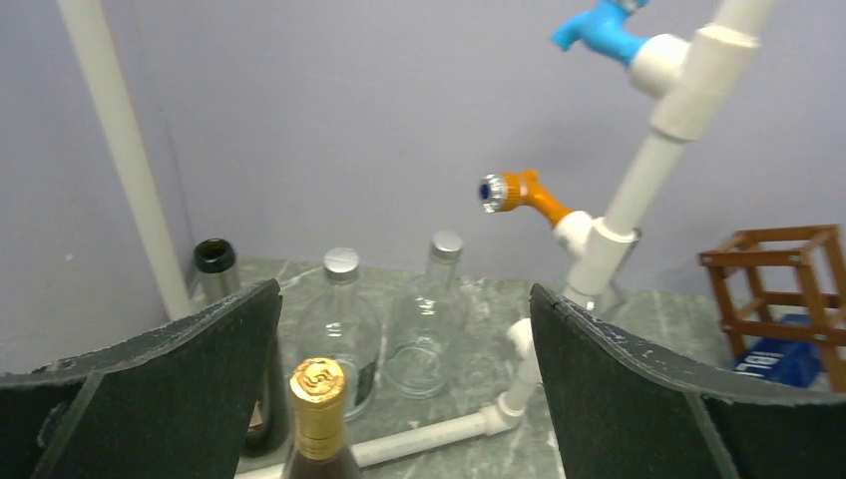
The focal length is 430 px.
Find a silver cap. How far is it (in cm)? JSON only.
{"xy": [342, 258], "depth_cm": 40.3}
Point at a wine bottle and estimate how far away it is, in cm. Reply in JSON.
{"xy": [321, 458], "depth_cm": 24.3}
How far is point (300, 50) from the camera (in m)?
0.524
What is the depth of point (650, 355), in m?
0.086
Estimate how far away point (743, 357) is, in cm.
60.1
